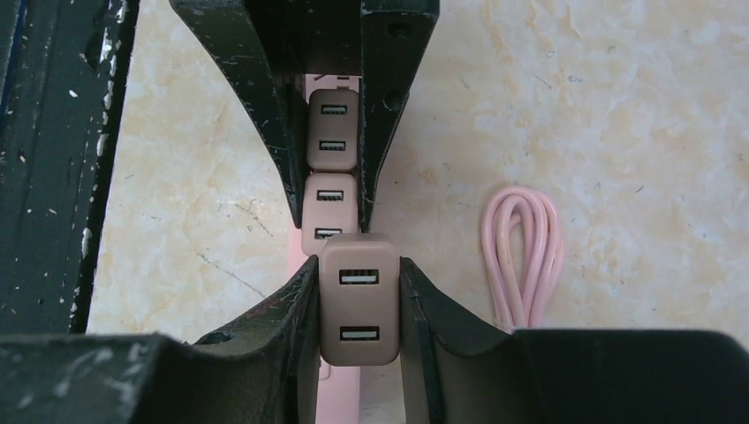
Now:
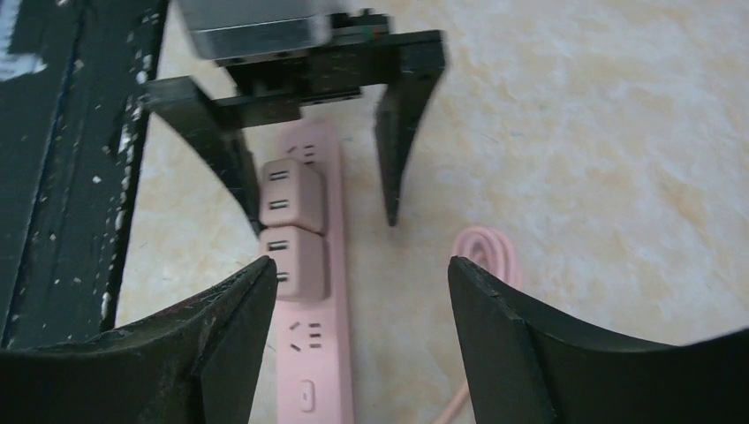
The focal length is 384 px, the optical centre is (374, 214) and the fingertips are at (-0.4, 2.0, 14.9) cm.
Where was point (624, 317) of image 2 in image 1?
[670, 303]
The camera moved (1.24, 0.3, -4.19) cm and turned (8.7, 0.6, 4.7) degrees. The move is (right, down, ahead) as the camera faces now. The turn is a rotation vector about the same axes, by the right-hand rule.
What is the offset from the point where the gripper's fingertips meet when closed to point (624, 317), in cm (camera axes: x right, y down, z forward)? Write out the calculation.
Same point in image 1: (670, 303)
Lens distortion: small
With the camera's turn undone = (670, 303) rotated by (-8.7, -0.6, -4.7) degrees = (685, 340)
Disparity in x = 685 - 624 = 61 px
Pixels from centre = 685 - 374 = 311 px
Depth = (focal length * move right - pixels from centre * move ahead) / disparity = (384 * 1.24 - 311 * (-4.19)) / 61 = (476.16 - (-1303.09)) / 61 = 1779.25 / 61 = 29.2 cm
Right of the camera ~ 19.3 cm
Down from the camera ~ 7.9 cm
From the fingertips = (right, down, depth) - fingertips = (19.3, 7.9, 29.2) - (-0.4, 2.0, 14.9) = (19.7, 5.9, 14.3) cm
If I closed now, would that point be between the fingertips? no
